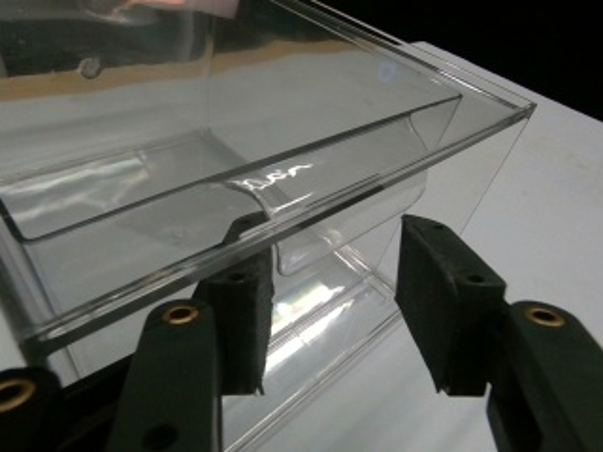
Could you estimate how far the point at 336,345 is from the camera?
186mm

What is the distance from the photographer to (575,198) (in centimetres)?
32.6

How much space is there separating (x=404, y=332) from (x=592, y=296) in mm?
131

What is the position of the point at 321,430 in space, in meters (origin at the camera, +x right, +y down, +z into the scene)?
(0.008, 0.079, 0.157)

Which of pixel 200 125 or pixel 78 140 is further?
pixel 200 125

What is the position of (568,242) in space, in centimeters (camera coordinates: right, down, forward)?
(18.3, 1.1, 28.1)

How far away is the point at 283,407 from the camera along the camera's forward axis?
161 mm

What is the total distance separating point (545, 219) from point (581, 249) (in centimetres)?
3.1

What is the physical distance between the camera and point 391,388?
6.91 inches

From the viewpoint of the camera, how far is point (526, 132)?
0.404 metres

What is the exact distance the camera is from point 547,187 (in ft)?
1.086

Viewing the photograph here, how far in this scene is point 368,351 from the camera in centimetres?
18.7

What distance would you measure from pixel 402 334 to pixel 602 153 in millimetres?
344

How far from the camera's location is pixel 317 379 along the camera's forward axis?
0.172m

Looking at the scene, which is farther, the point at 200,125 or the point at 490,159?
the point at 200,125

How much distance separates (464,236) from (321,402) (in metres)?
0.152

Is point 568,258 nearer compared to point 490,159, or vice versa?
point 490,159

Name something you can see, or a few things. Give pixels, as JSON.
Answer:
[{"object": "clear wall", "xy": [340, 234]}]
